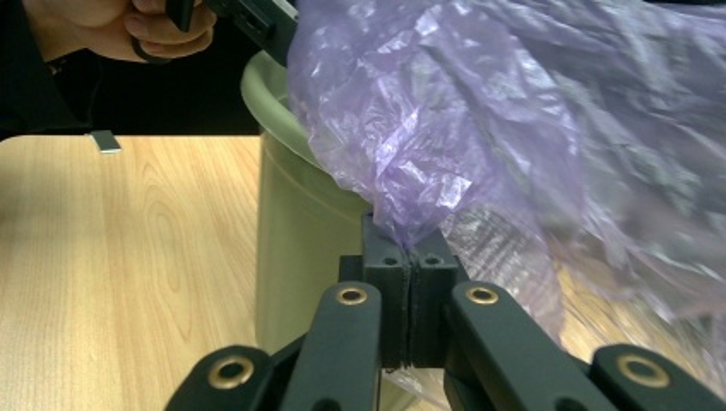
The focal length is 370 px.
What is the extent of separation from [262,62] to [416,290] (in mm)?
164

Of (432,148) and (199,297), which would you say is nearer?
(432,148)

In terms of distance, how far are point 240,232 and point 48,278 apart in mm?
153

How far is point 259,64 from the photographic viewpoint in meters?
0.193

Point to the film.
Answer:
[403, 220]

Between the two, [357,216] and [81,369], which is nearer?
[357,216]

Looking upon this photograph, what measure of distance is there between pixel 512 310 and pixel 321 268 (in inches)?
5.15

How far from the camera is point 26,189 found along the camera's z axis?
0.347 m

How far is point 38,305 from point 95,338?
51 mm

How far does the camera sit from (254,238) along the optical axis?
0.374 meters

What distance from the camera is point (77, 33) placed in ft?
0.750

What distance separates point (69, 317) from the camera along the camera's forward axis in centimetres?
25.9

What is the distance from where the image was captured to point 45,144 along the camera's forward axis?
40.8cm

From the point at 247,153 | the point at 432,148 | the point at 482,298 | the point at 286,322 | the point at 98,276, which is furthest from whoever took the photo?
the point at 247,153

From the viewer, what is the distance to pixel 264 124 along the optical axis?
0.509 feet

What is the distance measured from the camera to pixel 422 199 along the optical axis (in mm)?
95

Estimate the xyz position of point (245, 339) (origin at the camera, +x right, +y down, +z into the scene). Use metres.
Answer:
(-0.088, 0.101, 0.280)

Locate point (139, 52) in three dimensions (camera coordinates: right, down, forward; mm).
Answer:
(-140, -96, 232)
